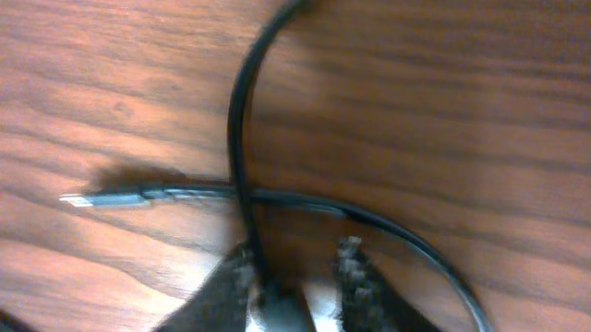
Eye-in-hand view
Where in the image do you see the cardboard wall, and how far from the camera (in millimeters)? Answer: not in this picture
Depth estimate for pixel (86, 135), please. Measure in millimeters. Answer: 107 mm
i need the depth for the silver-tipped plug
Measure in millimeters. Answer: 108 mm
